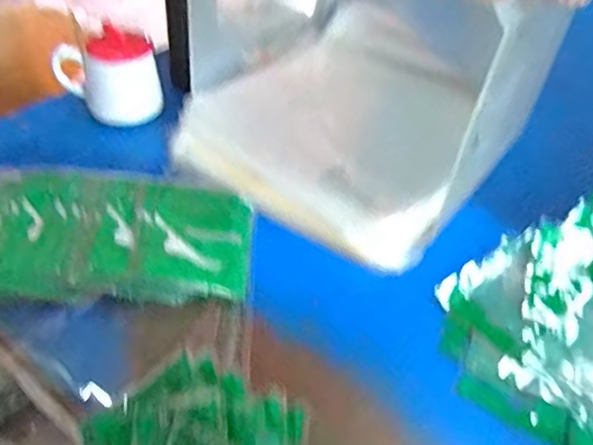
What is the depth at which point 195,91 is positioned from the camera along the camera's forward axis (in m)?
0.763

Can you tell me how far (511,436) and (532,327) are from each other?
0.356ft

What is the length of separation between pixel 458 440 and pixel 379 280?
0.577ft

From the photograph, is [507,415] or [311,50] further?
[311,50]

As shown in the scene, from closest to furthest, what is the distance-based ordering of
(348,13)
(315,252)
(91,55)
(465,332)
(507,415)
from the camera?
(507,415)
(465,332)
(315,252)
(91,55)
(348,13)

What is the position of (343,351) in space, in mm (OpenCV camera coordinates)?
(45, 123, 568)

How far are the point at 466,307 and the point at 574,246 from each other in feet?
0.425

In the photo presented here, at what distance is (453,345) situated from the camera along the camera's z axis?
0.575 m

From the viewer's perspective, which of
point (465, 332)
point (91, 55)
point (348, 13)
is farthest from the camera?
point (348, 13)

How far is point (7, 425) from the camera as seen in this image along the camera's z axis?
1.214 m

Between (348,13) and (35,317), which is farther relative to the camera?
(348,13)

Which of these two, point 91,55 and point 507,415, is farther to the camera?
point 91,55

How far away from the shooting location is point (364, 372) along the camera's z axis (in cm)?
55.6

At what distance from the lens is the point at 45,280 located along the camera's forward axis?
1.799 feet

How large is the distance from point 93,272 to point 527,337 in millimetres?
417

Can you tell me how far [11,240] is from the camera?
57.1 centimetres

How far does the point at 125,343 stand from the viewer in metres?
0.575

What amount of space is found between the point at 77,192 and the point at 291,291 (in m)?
0.253

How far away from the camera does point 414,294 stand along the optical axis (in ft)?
2.016

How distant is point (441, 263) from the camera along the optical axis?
2.062ft

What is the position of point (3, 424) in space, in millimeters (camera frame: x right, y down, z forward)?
(-598, 412, 1210)

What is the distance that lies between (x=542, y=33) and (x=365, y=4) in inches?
15.33

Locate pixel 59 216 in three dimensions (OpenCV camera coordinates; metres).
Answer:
(-0.242, -0.006, 0.604)
